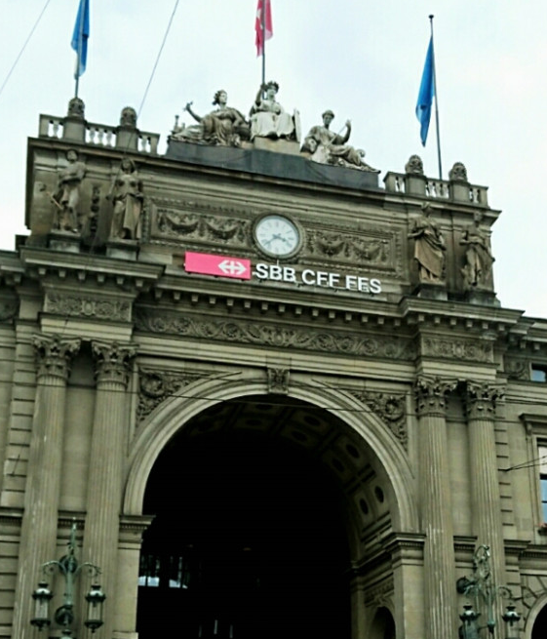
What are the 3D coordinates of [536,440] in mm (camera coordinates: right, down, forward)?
(9307, 4274, 37979)

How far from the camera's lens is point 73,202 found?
34809 millimetres

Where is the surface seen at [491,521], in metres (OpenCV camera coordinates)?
(7.06, 6.52, 34.77)

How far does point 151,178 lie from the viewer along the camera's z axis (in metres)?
36.6

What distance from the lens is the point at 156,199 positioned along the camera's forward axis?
36.4 meters

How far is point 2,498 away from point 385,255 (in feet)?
50.1

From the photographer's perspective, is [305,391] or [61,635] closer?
[61,635]

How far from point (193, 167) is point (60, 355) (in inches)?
329

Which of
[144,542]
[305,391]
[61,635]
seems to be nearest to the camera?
[61,635]

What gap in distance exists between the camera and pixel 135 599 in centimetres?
3159

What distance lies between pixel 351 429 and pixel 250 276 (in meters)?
6.05

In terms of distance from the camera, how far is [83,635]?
98.8 ft

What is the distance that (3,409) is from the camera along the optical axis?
33084mm

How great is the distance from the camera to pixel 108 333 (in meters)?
33.4

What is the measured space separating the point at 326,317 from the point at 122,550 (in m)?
9.97

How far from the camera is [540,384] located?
127 feet

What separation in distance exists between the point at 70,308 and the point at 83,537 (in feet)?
22.8

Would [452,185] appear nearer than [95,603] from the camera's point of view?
No

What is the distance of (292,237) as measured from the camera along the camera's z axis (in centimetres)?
3700

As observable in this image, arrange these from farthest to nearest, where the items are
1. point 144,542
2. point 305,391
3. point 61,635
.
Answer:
point 144,542
point 305,391
point 61,635

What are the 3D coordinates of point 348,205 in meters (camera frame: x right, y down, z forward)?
(2.65, -4.03, 38.12)

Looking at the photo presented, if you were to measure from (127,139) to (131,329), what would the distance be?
7.14 m
